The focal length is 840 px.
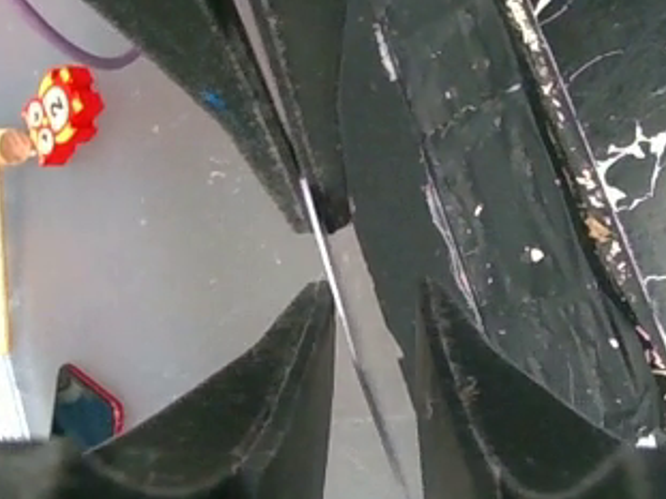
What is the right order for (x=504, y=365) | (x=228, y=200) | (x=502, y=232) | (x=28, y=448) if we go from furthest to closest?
(x=228, y=200), (x=502, y=232), (x=504, y=365), (x=28, y=448)

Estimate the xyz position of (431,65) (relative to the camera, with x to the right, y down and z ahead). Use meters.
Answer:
(0.050, -0.093, 0.415)

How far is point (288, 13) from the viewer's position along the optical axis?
12.3cm

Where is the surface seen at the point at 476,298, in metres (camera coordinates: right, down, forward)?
(0.071, 0.024, 0.412)

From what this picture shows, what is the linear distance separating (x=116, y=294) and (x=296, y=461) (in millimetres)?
545

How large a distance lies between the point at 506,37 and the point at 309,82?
0.899ft

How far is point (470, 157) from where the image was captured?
1.333 feet

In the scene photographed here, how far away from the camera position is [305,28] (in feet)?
0.42

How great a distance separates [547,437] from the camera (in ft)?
0.26

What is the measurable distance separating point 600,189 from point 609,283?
42 millimetres

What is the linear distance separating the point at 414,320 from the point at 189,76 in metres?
0.32

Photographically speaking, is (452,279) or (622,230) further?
(452,279)

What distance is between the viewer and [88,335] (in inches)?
24.78

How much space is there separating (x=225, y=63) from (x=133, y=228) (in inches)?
18.42

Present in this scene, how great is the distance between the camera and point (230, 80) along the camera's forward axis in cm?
13.3

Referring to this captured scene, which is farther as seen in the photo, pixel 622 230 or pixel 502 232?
pixel 502 232

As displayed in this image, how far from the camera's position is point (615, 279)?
0.36 metres

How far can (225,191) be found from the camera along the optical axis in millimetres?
518

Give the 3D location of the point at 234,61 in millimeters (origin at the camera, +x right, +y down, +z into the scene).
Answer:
(-15, -30, 131)

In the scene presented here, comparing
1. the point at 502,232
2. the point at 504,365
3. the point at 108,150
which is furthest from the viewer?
the point at 108,150

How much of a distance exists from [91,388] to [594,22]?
0.44 metres

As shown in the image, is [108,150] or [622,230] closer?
[622,230]

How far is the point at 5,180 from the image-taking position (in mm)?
689
